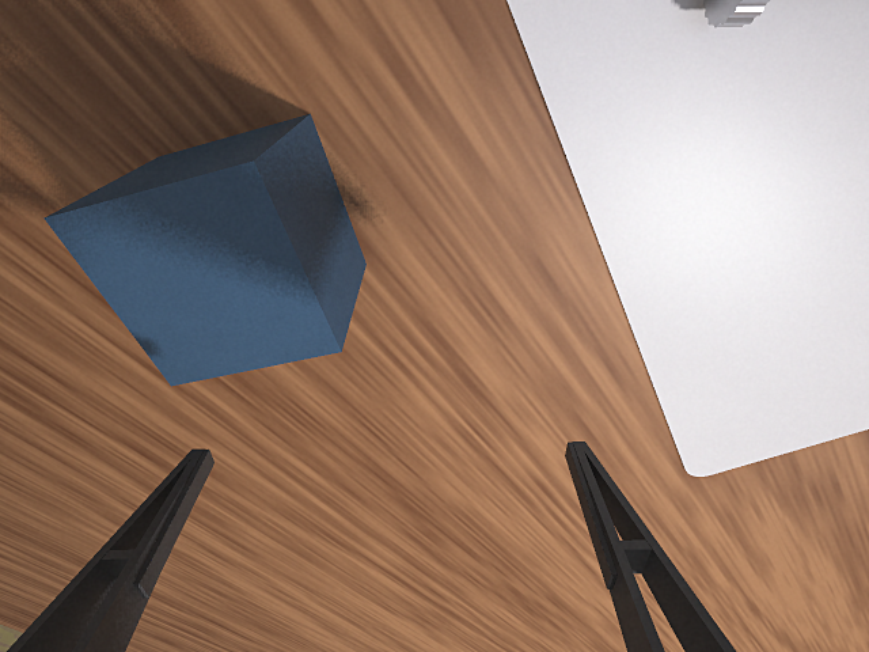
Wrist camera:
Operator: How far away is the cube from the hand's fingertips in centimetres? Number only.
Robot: 5.3
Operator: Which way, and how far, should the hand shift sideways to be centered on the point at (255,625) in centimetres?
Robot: 10.2 to the left
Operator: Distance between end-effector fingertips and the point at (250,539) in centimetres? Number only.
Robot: 18.5
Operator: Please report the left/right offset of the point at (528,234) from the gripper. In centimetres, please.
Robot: 3.9 to the right
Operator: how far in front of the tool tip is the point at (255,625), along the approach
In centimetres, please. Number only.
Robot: 7.9
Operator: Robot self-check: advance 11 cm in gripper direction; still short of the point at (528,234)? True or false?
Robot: False.
